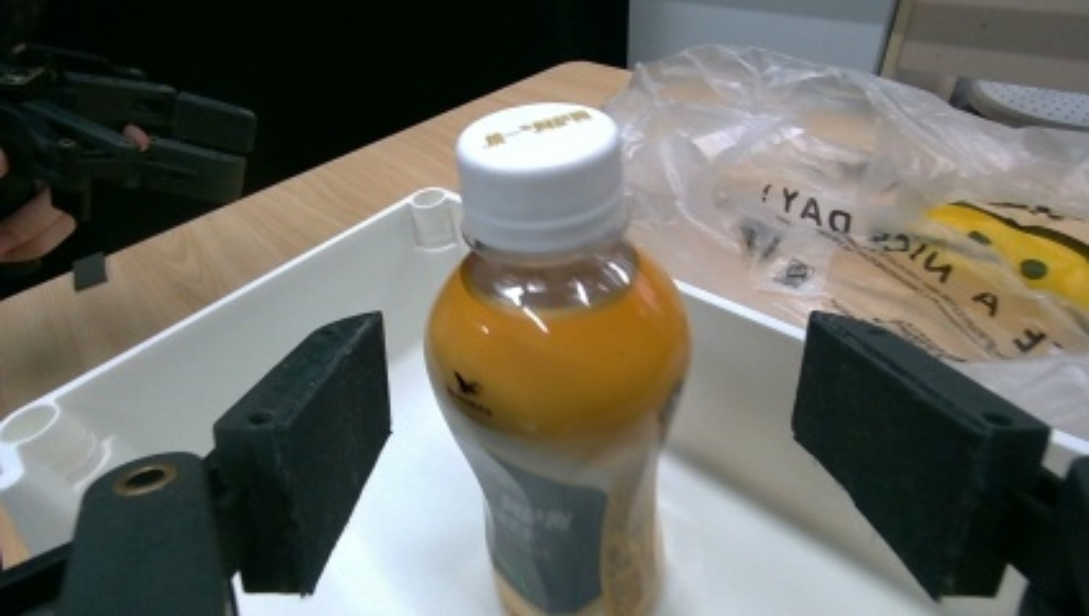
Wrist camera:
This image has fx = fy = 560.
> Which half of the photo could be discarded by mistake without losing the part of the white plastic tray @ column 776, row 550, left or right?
Left.
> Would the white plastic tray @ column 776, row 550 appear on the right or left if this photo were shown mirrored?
Left.
